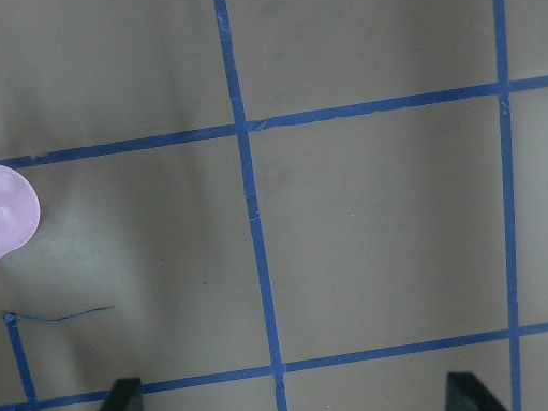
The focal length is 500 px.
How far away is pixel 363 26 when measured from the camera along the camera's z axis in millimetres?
438

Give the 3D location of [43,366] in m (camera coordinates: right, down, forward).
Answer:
(-0.227, 0.158, 0.481)

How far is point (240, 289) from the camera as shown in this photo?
0.479 metres

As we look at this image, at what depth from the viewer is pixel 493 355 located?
511 millimetres

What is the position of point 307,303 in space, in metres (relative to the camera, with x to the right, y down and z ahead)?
(0.032, 0.095, 0.487)

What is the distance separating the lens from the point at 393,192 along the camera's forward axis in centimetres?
47.0

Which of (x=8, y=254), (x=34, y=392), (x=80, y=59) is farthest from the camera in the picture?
(x=34, y=392)

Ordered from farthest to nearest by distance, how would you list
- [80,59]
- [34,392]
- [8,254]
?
1. [34,392]
2. [8,254]
3. [80,59]

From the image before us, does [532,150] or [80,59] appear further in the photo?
[532,150]

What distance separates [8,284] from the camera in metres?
0.463

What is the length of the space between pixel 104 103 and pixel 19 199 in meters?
0.109

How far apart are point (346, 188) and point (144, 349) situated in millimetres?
251

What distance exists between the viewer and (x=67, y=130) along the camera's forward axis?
438 millimetres

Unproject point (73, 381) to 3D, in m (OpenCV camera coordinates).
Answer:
(-0.199, 0.175, 0.487)

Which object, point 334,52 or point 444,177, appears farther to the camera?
point 444,177

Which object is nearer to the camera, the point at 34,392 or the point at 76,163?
the point at 76,163

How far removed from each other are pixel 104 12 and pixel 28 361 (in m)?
0.337

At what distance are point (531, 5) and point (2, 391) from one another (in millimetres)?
613

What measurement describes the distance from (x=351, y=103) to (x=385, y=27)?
0.071 m

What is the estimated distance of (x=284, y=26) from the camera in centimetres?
43.4

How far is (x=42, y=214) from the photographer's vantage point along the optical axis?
1.480 feet

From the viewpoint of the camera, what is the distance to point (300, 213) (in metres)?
0.468

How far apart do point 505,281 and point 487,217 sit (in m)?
0.069
